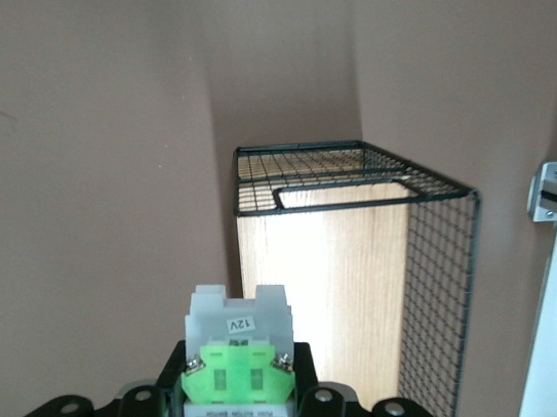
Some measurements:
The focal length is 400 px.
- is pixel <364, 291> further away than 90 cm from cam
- No.
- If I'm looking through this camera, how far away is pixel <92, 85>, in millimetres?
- 444 mm.
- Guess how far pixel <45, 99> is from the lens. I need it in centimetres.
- 44.3 cm.
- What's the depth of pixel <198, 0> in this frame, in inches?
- 17.0 in.
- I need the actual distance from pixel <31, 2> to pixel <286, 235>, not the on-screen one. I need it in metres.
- 0.364 m.
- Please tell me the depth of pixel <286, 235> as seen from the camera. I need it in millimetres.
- 351 mm.
